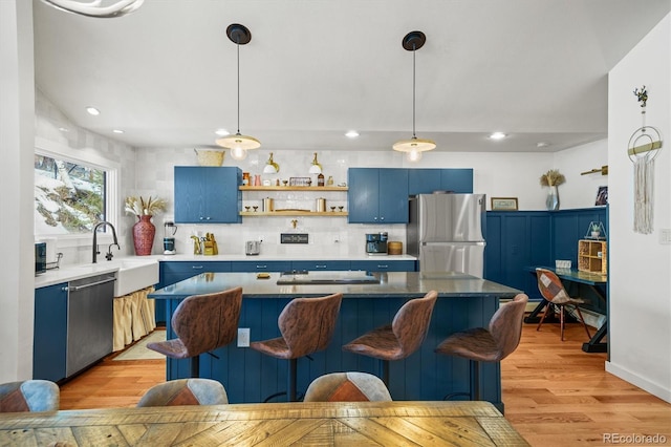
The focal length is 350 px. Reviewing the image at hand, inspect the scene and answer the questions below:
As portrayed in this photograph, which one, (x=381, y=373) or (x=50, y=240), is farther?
(x=50, y=240)

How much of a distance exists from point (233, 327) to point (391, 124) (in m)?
2.90

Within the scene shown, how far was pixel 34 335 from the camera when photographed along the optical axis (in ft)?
8.10

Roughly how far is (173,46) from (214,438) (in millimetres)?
3225

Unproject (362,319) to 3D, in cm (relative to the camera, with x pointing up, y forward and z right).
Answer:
(-67, 241, 19)

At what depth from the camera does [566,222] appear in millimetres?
5035

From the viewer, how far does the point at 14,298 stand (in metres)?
2.22

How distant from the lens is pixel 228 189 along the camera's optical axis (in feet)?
15.8

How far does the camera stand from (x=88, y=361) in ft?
10.1

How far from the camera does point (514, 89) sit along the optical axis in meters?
3.56

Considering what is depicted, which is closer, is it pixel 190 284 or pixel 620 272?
pixel 190 284

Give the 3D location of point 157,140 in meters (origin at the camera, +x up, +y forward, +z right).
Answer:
(1.11, 4.61, -2.37)

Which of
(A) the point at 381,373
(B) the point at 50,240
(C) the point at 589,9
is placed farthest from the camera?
(B) the point at 50,240

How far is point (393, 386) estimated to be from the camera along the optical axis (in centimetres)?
238

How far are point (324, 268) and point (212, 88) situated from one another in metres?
2.55

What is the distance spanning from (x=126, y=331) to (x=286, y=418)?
333 cm

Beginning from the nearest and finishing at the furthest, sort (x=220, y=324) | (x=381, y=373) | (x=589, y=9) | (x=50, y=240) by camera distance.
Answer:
(x=220, y=324), (x=381, y=373), (x=589, y=9), (x=50, y=240)

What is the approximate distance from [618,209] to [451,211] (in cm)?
184

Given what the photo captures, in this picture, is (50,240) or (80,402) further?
(50,240)

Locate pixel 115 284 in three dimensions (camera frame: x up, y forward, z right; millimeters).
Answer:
(-612, 3443, -2191)

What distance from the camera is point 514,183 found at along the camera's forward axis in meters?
5.35

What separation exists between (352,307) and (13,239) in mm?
2259

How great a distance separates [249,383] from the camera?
2361mm
